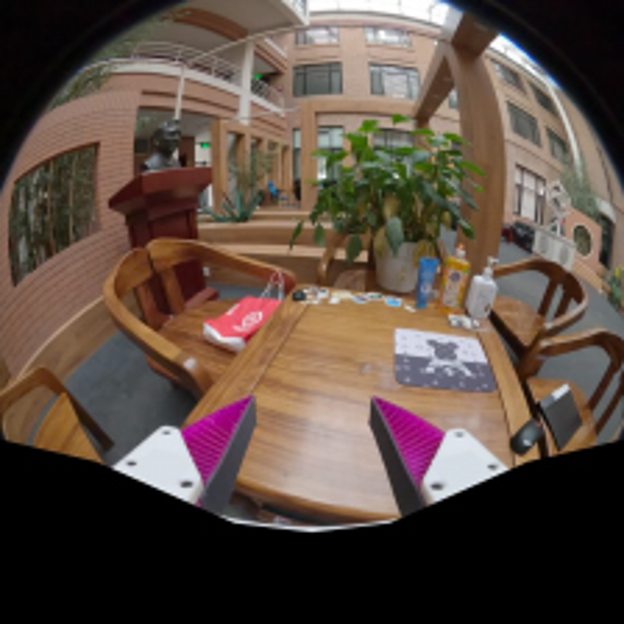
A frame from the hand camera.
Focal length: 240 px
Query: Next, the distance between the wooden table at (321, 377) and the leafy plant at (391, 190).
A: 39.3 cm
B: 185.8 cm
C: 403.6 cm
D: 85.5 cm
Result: D
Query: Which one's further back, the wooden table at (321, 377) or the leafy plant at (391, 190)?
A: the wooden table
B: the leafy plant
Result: B
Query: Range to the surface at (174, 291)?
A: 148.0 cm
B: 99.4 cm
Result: B
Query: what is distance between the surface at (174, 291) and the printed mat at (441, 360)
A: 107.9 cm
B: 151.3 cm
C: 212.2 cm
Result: A
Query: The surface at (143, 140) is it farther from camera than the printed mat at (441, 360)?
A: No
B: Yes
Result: B
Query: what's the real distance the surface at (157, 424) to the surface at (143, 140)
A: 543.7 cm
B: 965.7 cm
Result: A
